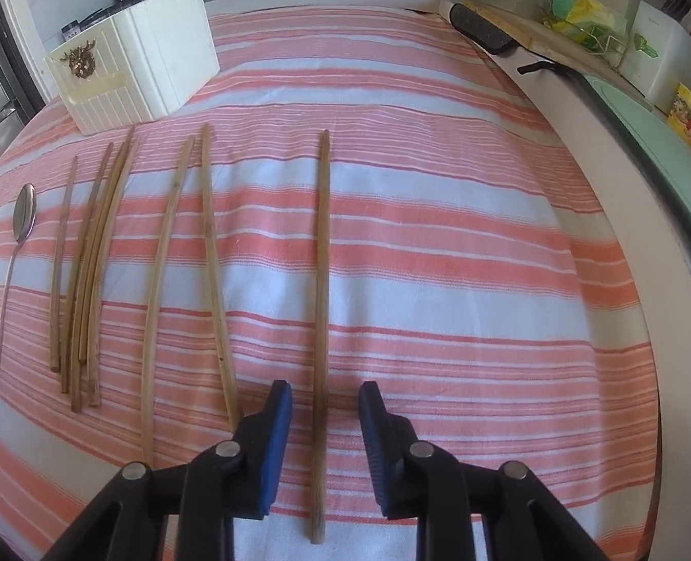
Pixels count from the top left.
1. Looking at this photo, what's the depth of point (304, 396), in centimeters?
The depth is 12.2 centimeters.
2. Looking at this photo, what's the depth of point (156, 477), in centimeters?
The depth is 5.8 centimeters.
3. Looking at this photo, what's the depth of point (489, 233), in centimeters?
The depth is 16.6 centimeters.
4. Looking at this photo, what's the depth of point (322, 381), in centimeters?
The depth is 12.5 centimeters.
